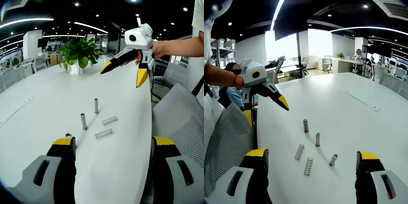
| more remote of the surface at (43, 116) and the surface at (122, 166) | surface at (43, 116) |
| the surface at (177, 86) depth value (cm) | 24 |
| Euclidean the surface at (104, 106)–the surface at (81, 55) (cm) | 43 |
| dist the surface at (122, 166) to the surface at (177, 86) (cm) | 32 |
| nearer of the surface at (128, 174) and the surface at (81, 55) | surface at (128, 174) |
